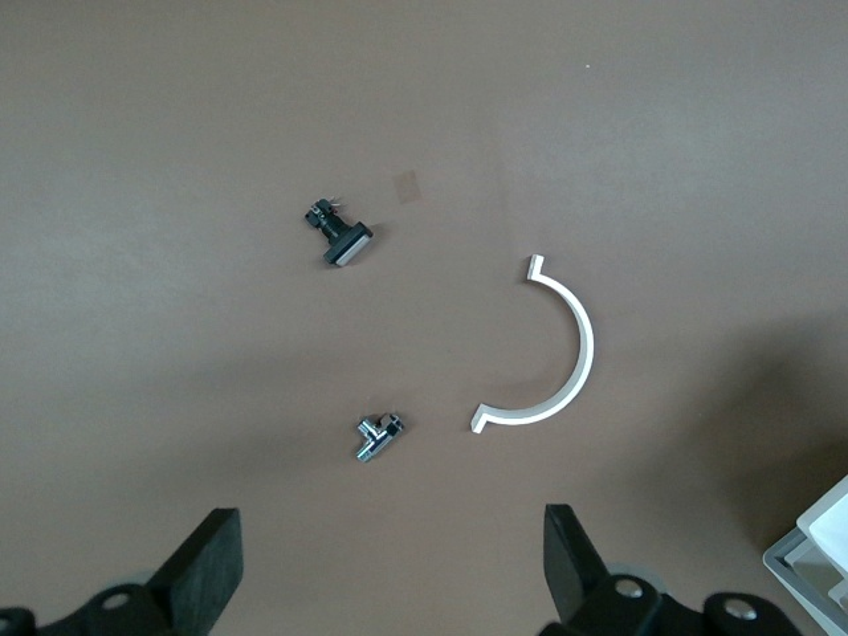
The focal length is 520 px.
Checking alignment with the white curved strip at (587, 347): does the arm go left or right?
Right, as far as I can tell.
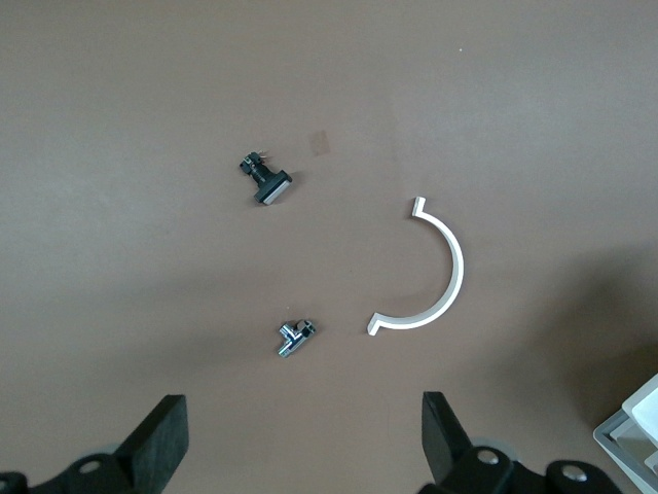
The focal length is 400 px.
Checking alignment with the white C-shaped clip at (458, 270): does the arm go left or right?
Right, as far as I can tell.
